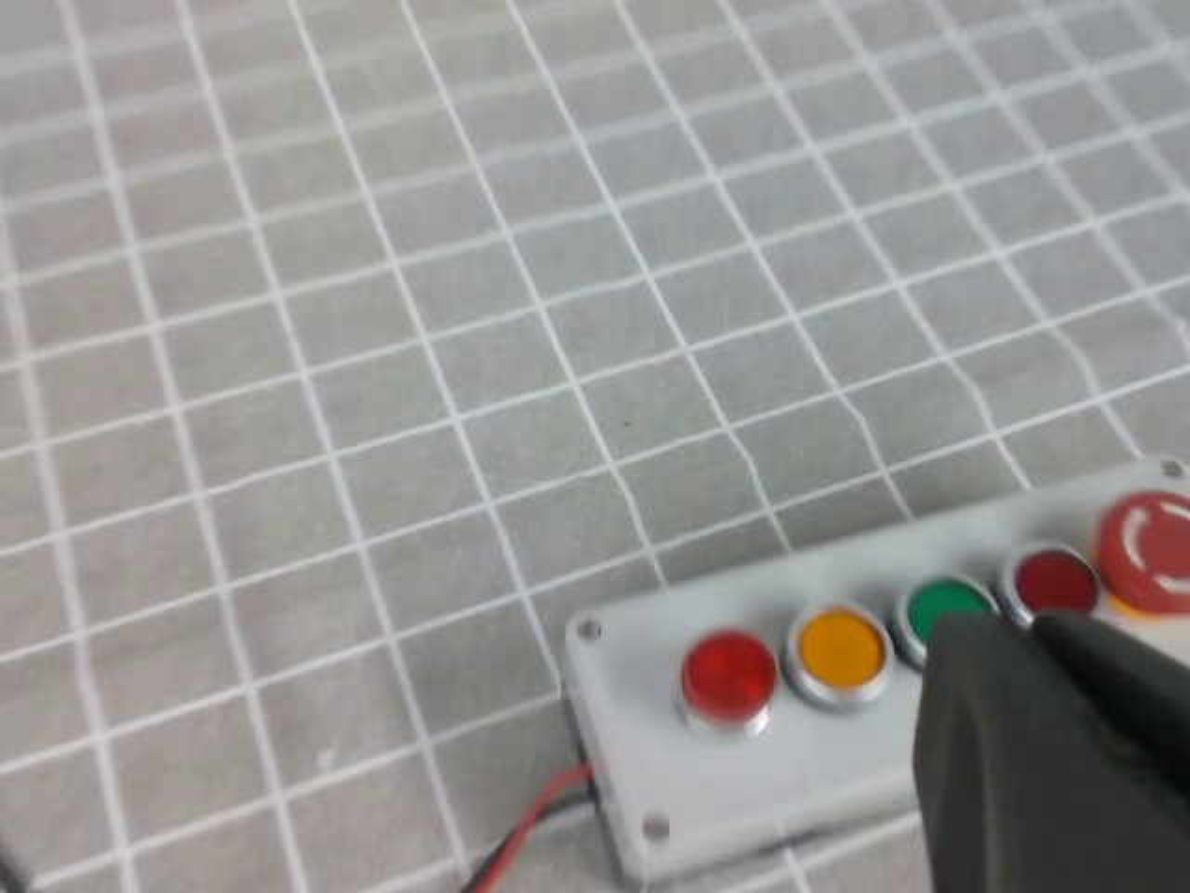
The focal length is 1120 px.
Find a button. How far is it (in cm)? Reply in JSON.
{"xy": [1142, 557], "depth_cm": 31.7}
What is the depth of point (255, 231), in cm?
47.4
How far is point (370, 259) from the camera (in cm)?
46.9
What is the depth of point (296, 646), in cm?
38.6
